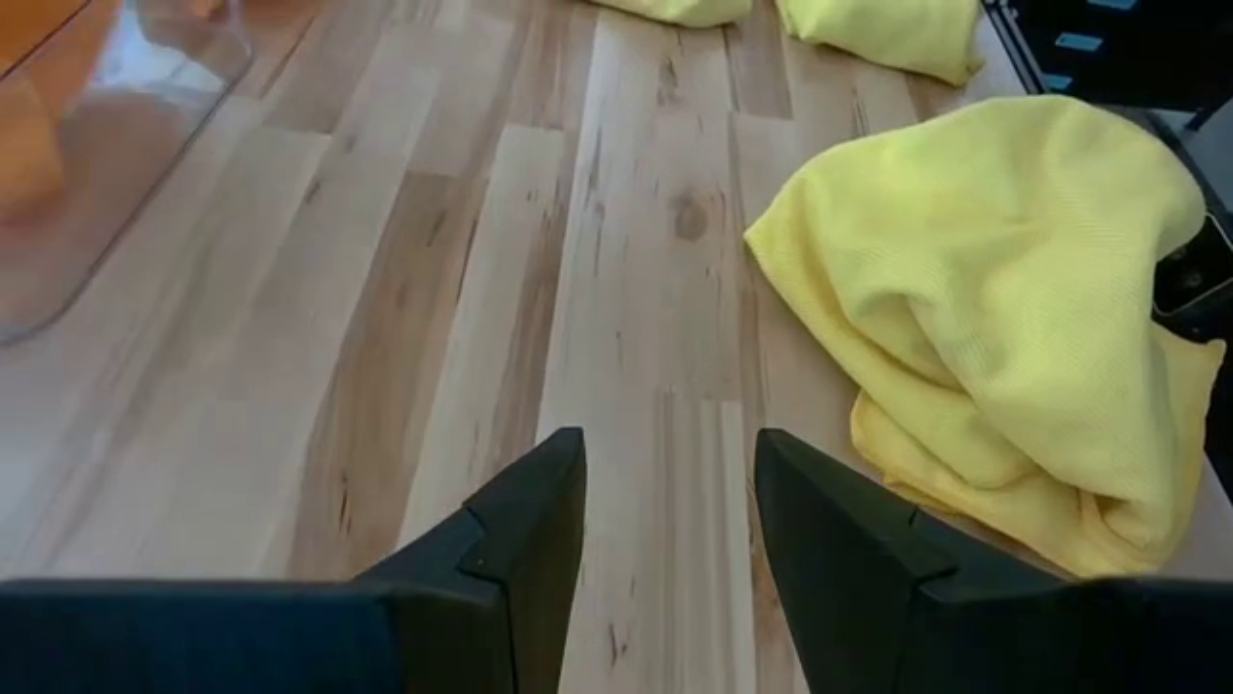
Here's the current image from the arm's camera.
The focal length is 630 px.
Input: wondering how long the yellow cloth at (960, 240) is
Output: approximately 20.8cm
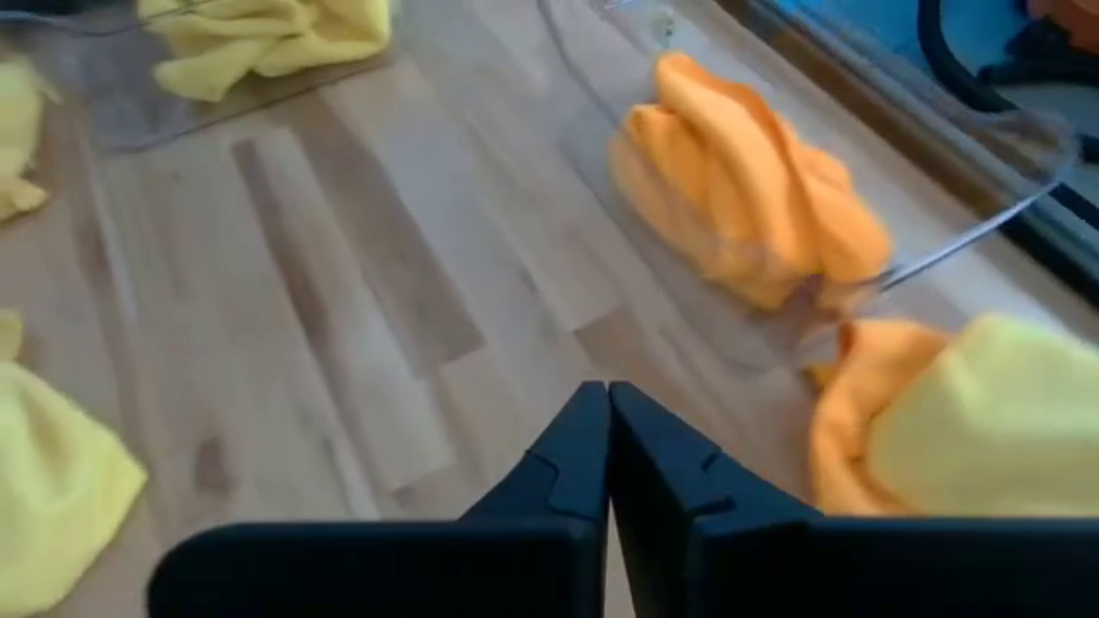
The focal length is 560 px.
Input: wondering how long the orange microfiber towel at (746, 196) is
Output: approximately 16.2cm
